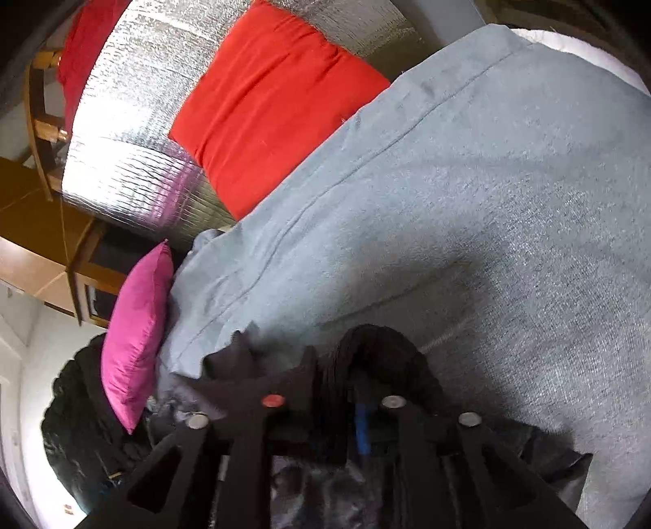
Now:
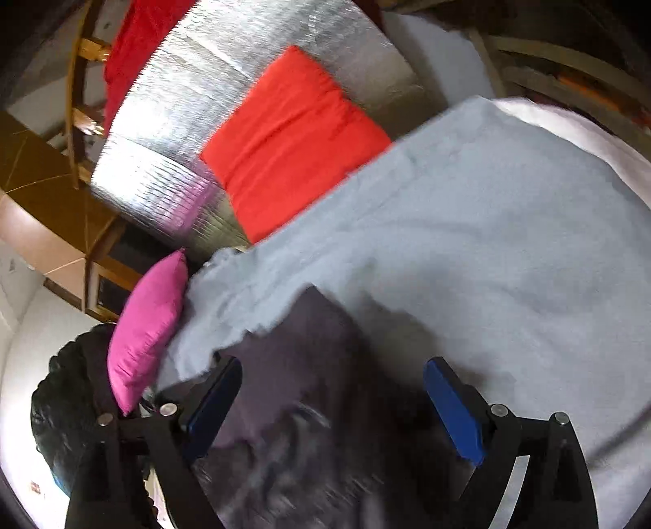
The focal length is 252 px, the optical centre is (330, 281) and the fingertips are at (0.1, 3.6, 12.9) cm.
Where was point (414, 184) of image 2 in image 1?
[432, 116]
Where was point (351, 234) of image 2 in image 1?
[353, 186]
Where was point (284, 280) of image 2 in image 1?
[275, 258]
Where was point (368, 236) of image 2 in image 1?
[376, 185]
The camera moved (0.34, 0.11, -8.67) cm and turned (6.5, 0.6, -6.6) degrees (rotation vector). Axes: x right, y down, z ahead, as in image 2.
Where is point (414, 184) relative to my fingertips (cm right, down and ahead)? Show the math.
Match in image 1: (432, 116)
Lens distortion: too large to triangulate
Estimated depth ≈ 27.1 cm
Right of the camera ≈ 10.0 cm
Down from the camera ≈ -11.4 cm
Offset = (right, down, depth) − fingertips = (10.0, -11.4, 27.1) − (0.1, 3.6, 12.9) = (9.9, -15.0, 14.2) cm
Would the fingertips close on that exact spot? no
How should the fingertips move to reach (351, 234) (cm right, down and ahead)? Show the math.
Match in image 1: (353, 186)
Lens distortion: too large to triangulate
Estimated depth ≈ 30.8 cm
Right of the camera ≈ 2.6 cm
Down from the camera ≈ -5.9 cm
Offset = (right, down, depth) − fingertips = (2.6, -5.9, 30.8) − (0.1, 3.6, 12.9) = (2.5, -9.5, 17.9) cm
Would the fingertips close on that exact spot? no
